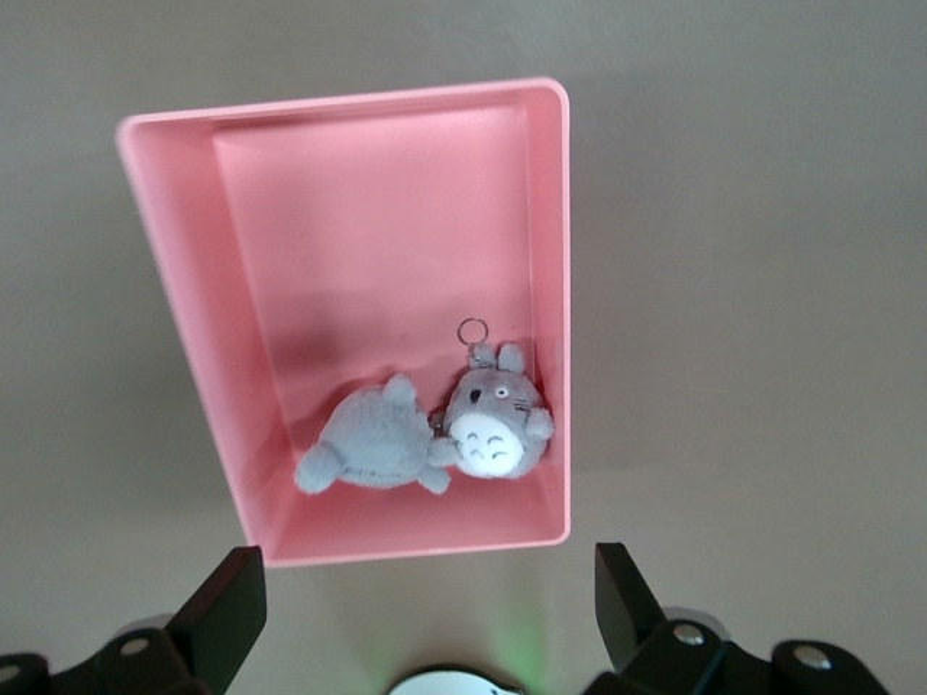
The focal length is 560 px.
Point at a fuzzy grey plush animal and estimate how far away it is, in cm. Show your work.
Pixel: (378, 442)
Edges: (376, 387), (376, 487)
Apparent size = 487 - 387 = 100 px
Physical size: about 7.7 cm
Distance from the camera = focal length * physical size / apparent size = 560 * 7.7 / 100 = 43.1 cm
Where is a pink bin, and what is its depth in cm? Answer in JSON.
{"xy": [329, 235], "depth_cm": 41.5}
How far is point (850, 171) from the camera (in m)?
0.40
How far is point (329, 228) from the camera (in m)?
0.41
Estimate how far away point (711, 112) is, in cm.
38.4
